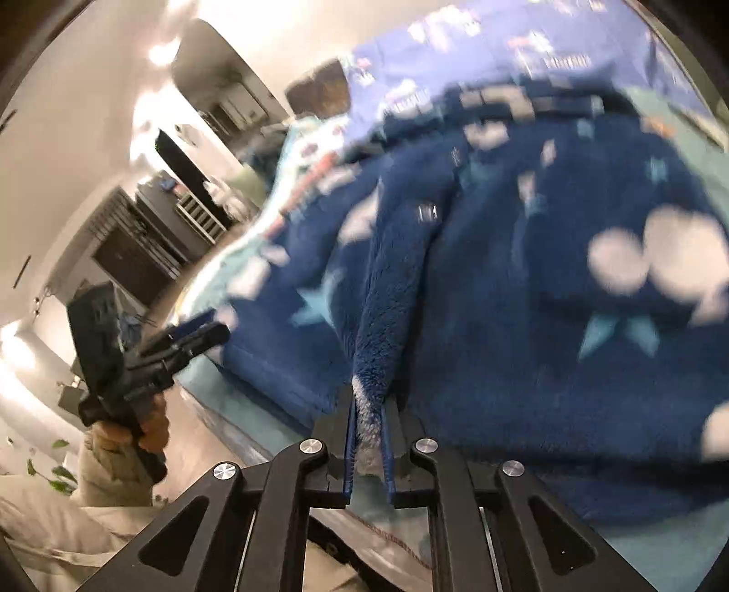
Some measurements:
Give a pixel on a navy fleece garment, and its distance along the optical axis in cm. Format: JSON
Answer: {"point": [523, 296], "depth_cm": 12}
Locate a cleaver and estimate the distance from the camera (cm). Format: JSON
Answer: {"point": null, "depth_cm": null}
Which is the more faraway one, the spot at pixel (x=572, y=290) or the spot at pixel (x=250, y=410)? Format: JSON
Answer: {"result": "spot at pixel (x=250, y=410)"}
